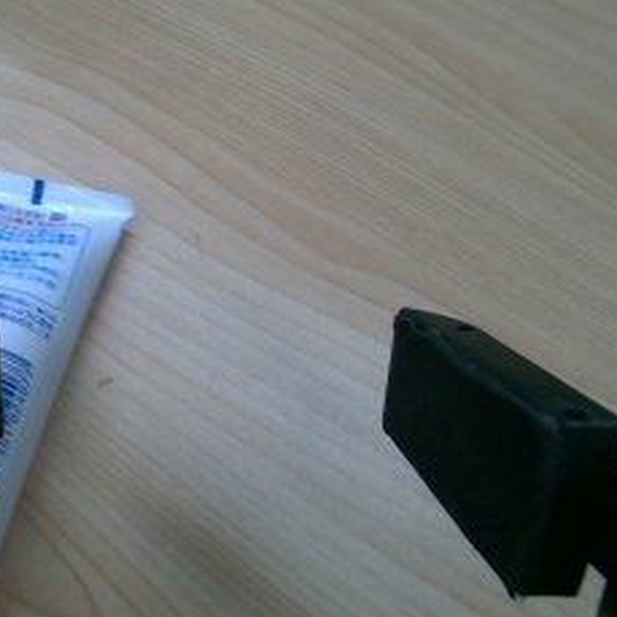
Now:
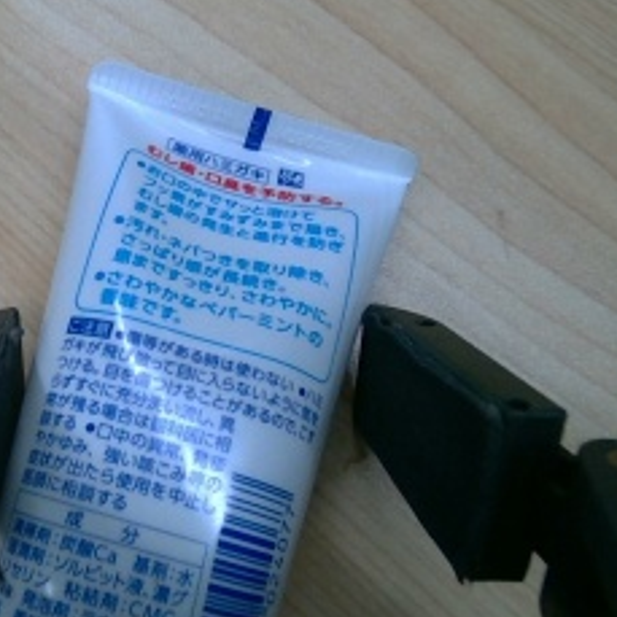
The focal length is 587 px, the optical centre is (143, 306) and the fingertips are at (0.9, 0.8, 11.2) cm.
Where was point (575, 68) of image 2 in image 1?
[239, 158]
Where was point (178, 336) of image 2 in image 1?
out of view
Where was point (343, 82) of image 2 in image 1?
[99, 170]
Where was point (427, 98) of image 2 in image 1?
[150, 176]
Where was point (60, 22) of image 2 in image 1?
out of view
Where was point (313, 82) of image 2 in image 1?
[80, 170]
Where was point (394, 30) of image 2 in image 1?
[131, 142]
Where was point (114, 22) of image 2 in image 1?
out of view
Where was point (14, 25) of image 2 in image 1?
out of view
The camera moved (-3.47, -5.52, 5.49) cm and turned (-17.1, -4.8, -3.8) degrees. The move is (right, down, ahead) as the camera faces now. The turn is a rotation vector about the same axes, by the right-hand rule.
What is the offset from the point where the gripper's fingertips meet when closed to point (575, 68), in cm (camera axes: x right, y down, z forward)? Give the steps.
Match in image 1: (239, 158)
Lens distortion: small
Without the rotation = (239, 158) rotated by (17.1, 4.8, 3.8) degrees = (325, -46)
Shift in x = 325 - 575 = -250 px
Pixels from centre = 325 - 143 = 182 px
Depth = (focal length * move right - pixels from centre * move ahead) / shift = (587 * (-3.47) - 182 * 5.49) / (-250) = (-2036.89 - 999.18) / (-250) = -3036.07 / (-250) = 12.1 cm
Right of the camera = (x - centre x) * depth / focal length = (575 - 143) * 12.1 / 587 = 8.9 cm
Down from the camera = (y - centre y) * depth / focal length = (68 - 306) * 12.1 / 587 = -4.9 cm
From the fingertips = (right, down, depth) - fingertips = (8.9, -4.9, 12.1) - (0.9, 0.8, 11.2) = (8.0, -5.7, 0.9) cm
If I closed now, would that point be between the fingertips? no
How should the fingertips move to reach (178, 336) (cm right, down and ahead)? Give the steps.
Match in image 1: out of view, so can't triangulate
Depth by eye ~ 8.5 cm
Right of the camera = (x - centre x) * depth / focal length = (178 - 143) * 8.5 / 587 = 0.5 cm
Down from the camera = (y - centre y) * depth / focal length = (336 - 306) * 8.5 / 587 = 0.4 cm
From the fingertips = (right, down, depth) - fingertips = (0.5, 0.4, 8.5) - (0.9, 0.8, 11.2) = (-0.4, -0.4, -2.7) cm
If I closed now, would that point be between the fingertips? maybe
